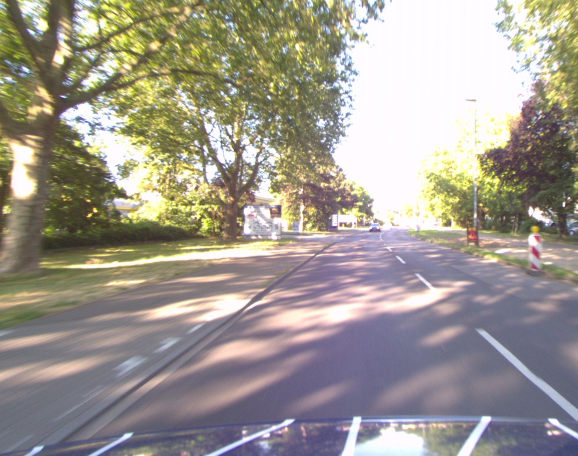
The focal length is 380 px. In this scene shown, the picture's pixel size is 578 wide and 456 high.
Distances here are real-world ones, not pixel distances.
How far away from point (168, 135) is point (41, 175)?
11.8 m

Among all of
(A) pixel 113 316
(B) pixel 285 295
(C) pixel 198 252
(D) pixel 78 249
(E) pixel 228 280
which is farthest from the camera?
(D) pixel 78 249

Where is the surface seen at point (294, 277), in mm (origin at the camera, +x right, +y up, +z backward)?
(281, -1561, -12273)

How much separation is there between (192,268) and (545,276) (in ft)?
36.0

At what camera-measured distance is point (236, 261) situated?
1644 centimetres

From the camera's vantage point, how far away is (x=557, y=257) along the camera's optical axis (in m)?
11.8

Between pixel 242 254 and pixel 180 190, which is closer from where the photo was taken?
pixel 242 254

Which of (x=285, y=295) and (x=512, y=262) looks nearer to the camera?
(x=285, y=295)

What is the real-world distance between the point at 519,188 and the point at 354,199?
34312mm

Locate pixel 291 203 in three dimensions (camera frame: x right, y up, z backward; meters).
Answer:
(0.90, 3.29, -52.92)

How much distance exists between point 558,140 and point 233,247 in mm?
28121

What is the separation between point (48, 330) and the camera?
6.71m

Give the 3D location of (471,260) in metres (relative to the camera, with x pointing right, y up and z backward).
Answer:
(6.69, -1.18, -12.94)

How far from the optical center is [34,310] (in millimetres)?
8027

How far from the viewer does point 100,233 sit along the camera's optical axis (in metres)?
25.4

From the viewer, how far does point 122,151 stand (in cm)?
3762

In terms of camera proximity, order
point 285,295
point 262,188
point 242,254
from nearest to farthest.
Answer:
point 285,295 → point 242,254 → point 262,188

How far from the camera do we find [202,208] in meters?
34.9

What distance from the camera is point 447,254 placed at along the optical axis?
15080mm

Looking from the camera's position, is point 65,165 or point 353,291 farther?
point 65,165

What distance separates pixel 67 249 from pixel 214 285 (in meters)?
15.5

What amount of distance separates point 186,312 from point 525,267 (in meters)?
9.57

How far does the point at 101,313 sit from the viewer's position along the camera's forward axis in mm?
7694
